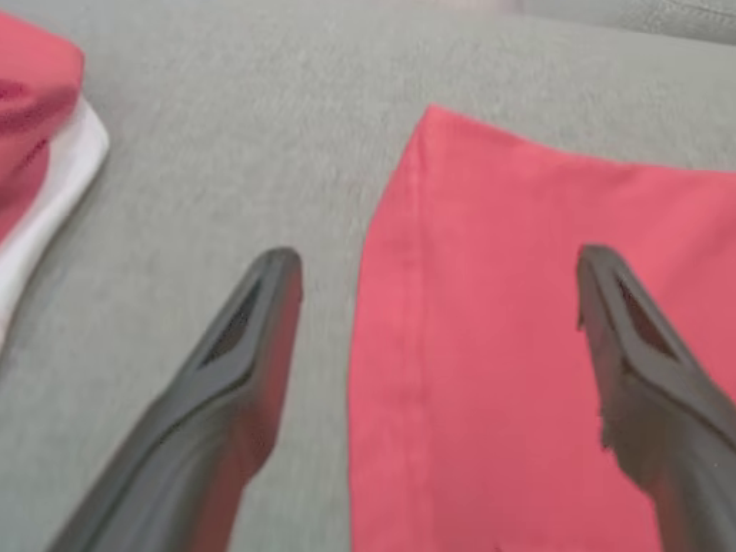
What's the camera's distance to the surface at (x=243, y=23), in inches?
Maybe 12.1 in.

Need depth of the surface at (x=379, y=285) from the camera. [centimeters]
Maybe 18.2 cm.

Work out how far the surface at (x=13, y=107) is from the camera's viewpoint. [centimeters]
Its depth is about 18.6 cm.

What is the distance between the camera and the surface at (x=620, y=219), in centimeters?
It's 20.0 cm away.

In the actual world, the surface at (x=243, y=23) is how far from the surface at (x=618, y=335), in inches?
That's roughly 10.5 in.

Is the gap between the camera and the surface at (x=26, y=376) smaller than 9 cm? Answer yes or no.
No.

